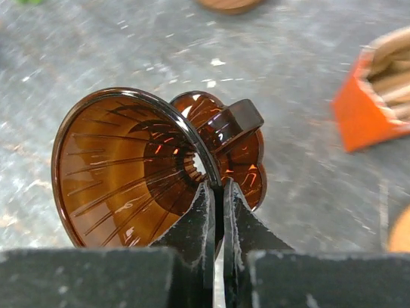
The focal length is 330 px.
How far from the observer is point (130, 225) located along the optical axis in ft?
0.64

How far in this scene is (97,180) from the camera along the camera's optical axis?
19.4 centimetres

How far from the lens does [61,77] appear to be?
387mm

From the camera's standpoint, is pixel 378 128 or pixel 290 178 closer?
pixel 378 128

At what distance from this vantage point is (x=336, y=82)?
32.8cm

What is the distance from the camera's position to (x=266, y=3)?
0.35m

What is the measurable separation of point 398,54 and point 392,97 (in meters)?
0.03

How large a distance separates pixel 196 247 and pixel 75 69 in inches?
14.16

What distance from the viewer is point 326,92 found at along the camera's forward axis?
329 mm

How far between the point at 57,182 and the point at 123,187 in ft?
0.12

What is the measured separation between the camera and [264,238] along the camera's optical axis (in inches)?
3.27

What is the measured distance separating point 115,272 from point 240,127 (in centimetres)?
11.1

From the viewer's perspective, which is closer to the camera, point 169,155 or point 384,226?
point 169,155

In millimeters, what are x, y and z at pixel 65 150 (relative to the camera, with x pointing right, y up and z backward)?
(-75, 2, -180)

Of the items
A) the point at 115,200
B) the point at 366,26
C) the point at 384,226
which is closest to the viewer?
the point at 115,200

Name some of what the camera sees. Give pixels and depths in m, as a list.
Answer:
- dripper [133,171]: 0.205 m

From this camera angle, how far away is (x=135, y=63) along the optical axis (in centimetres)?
37.2

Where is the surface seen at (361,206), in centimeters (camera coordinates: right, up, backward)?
(15.4, -5.1, -31.0)
